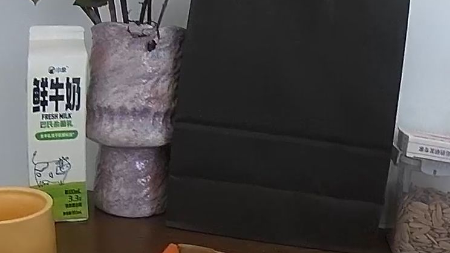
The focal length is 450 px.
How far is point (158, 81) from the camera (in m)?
0.512
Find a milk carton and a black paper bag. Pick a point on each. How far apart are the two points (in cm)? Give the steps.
Milk carton: pixel (57, 122), depth ≈ 47.4 cm
Black paper bag: pixel (287, 98), depth ≈ 50.1 cm
Offset across the image ≈ 26.5 cm
Depth offset = 50.1 − 47.4 = 2.7 cm
Total distance = √(offset across the image² + depth offset²) = √(26.5² + 2.7²) = 26.6 cm
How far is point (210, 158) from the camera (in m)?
0.525
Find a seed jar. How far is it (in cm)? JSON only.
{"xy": [432, 207], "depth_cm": 50.7}
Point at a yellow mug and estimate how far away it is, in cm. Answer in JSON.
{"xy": [0, 246], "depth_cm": 30.0}
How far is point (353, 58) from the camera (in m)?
0.483
